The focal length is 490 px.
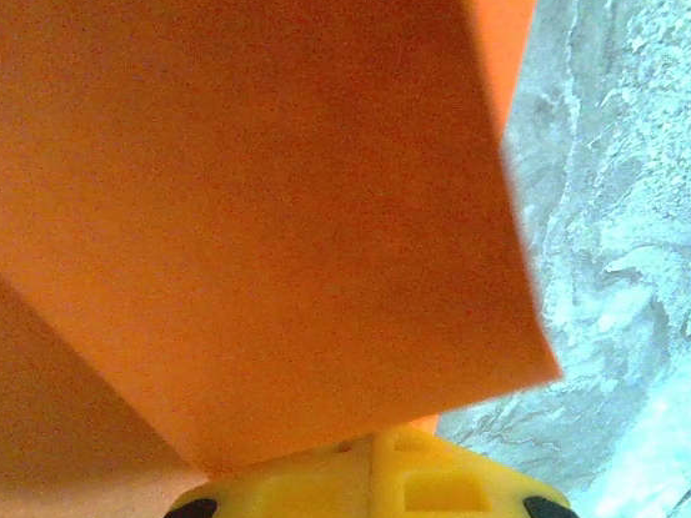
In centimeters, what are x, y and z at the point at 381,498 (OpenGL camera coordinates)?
(0.5, -3.1, -6.2)

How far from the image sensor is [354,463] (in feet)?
0.234

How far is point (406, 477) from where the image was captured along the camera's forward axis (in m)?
0.068

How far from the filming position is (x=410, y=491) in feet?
0.229

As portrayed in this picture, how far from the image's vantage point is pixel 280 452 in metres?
0.077

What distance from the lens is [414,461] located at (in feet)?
0.235

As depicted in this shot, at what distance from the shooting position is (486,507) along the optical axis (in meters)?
0.060

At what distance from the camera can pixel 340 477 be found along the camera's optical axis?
6.8 centimetres

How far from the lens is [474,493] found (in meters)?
0.066

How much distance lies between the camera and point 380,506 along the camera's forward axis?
0.060 metres
